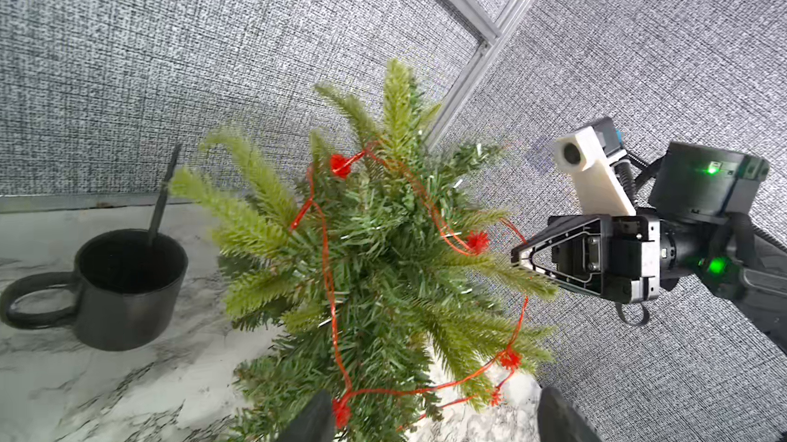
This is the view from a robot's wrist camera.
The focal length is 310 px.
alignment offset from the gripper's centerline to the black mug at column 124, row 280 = Left by 33.4 centimeters / down by 11.4 centimeters
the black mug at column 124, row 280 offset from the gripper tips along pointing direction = 21.7 centimeters
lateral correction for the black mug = Left by 33.4 centimeters
